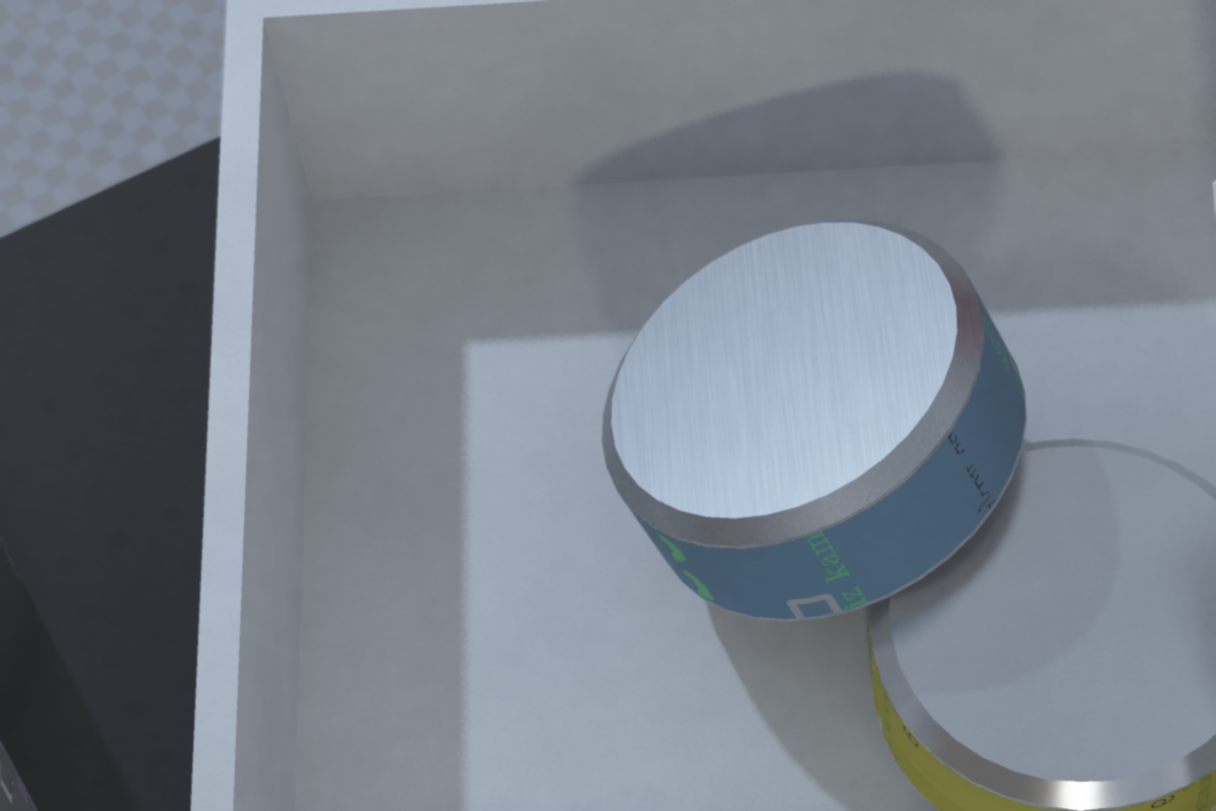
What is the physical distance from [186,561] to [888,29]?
0.194 metres

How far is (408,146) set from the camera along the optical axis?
0.836 metres

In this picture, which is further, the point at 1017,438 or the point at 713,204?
the point at 713,204

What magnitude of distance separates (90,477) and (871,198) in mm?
189

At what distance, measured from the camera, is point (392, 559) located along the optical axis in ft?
2.639

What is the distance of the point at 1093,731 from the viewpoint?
73.2cm

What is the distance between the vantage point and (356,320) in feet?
2.744

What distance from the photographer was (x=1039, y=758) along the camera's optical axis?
28.75 inches

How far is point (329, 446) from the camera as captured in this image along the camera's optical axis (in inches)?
32.29

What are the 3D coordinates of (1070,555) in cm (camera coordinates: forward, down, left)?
(75.3, 3.1, -9.5)

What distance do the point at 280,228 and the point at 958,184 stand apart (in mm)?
158

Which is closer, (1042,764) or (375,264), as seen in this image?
(1042,764)

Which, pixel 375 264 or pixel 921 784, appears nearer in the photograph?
pixel 921 784

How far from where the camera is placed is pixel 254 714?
0.729 m

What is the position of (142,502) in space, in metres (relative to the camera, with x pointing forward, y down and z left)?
(0.820, 0.022, 0.104)

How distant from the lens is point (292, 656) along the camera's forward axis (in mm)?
784

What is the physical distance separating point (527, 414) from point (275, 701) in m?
0.101

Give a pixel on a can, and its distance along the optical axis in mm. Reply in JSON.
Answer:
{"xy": [815, 420], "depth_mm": 740}
